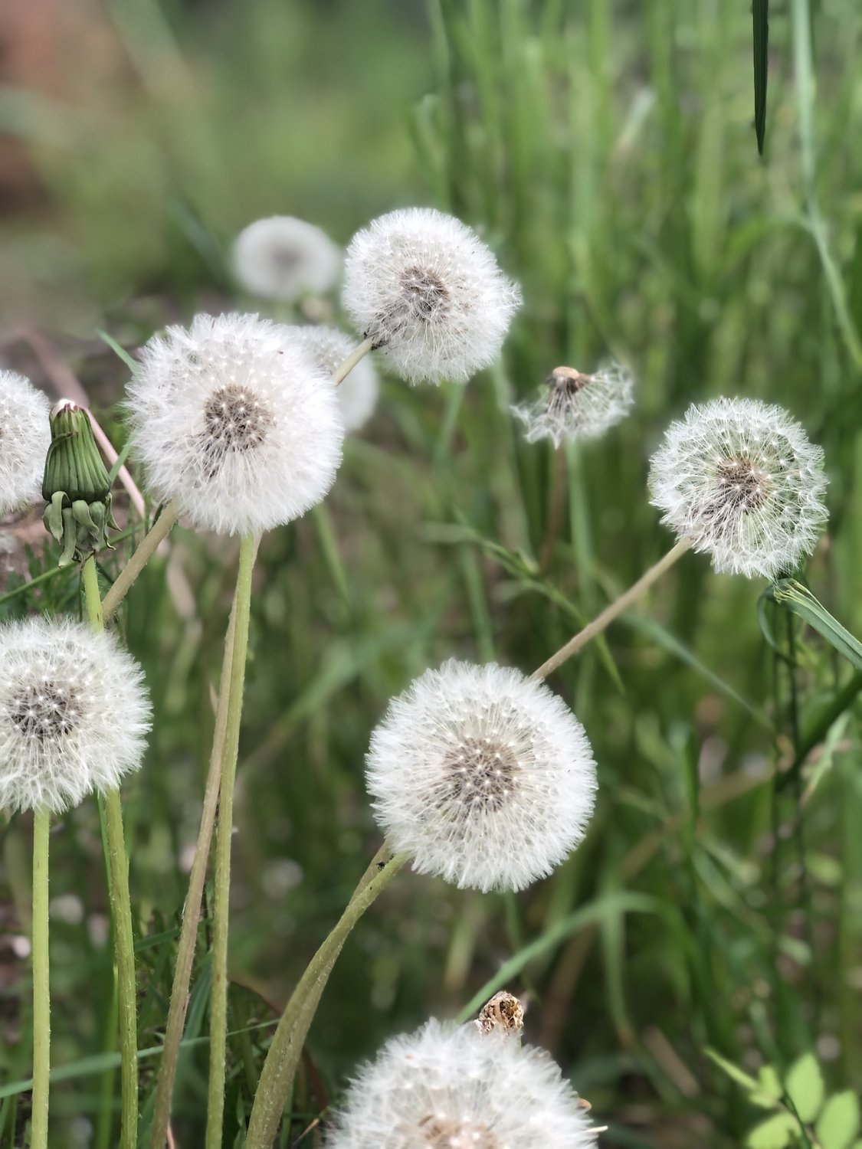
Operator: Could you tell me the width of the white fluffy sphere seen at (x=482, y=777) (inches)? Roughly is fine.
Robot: 2
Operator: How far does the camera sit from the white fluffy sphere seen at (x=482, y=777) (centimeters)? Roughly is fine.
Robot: 33
